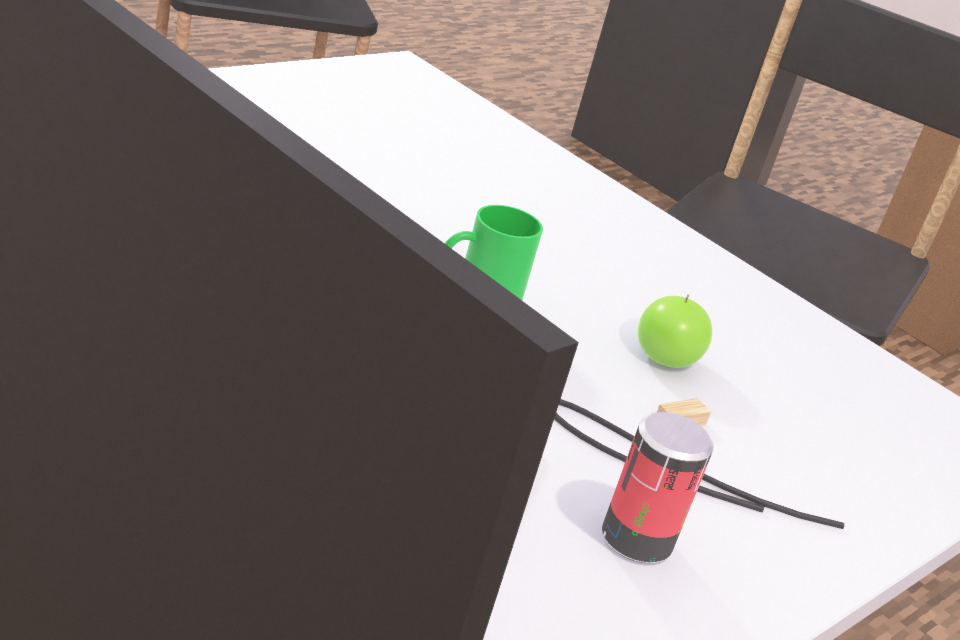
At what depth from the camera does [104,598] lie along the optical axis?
3.045 feet

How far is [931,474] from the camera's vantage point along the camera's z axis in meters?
1.393

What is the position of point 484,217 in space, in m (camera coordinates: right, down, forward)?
(0.005, -0.112, 1.440)

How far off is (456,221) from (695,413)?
0.439 m

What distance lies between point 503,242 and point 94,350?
605mm

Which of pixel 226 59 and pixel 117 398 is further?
pixel 226 59

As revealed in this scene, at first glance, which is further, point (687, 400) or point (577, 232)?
point (577, 232)

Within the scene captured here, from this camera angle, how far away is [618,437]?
1.315 m

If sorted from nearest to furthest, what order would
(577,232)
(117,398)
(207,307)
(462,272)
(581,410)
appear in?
(462,272), (207,307), (117,398), (581,410), (577,232)

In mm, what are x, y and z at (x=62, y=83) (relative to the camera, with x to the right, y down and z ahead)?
(-259, -147, 819)

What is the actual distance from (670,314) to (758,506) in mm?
249

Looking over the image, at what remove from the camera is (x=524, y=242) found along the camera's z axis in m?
1.394

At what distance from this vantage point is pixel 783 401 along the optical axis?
145.1 cm

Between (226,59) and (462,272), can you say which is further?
(226,59)

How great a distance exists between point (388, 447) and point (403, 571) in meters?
0.065

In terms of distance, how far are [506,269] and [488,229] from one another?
4.8 centimetres

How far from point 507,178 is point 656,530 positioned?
761mm

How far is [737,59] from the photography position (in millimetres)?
3337

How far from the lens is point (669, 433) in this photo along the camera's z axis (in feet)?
3.659

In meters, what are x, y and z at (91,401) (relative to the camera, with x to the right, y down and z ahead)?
(-0.259, 0.054, 0.880)

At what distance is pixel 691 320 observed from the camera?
1413 mm

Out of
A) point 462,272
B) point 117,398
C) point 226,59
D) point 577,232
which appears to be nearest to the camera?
point 462,272

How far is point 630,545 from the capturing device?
114.4 centimetres
